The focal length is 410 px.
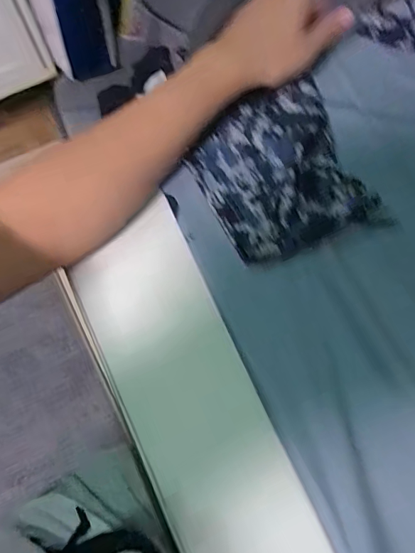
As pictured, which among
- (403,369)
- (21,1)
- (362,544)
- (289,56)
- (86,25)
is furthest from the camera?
(86,25)

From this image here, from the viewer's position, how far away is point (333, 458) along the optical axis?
1.060 ft

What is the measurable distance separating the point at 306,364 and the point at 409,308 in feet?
0.33

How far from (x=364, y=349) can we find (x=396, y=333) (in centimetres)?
3.0

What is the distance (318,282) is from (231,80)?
0.651ft

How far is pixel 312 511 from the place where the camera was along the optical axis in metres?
0.30

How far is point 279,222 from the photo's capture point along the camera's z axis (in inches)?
14.34

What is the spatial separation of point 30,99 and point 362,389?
1.21 m

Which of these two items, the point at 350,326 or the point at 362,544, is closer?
the point at 362,544

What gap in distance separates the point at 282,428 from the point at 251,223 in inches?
6.88

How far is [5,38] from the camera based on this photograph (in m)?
0.96

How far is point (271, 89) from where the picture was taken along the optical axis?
1.353 feet

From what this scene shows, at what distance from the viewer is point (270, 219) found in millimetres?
368

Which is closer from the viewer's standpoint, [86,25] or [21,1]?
[21,1]

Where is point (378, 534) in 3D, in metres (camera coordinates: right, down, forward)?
(0.118, 0.178, 0.287)

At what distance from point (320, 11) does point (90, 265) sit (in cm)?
33.4

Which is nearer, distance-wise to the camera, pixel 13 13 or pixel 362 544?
pixel 362 544

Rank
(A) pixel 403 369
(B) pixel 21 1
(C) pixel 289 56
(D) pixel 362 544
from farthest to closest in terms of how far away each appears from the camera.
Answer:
(B) pixel 21 1 → (C) pixel 289 56 → (A) pixel 403 369 → (D) pixel 362 544

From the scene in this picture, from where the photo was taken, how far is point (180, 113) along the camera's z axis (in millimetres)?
368

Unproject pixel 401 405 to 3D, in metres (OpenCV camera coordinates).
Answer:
(0.157, 0.104, 0.334)

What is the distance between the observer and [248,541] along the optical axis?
11.52 inches

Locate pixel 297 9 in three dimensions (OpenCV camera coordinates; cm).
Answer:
(8.2, -24.4, 37.9)

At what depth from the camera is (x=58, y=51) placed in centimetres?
104.1
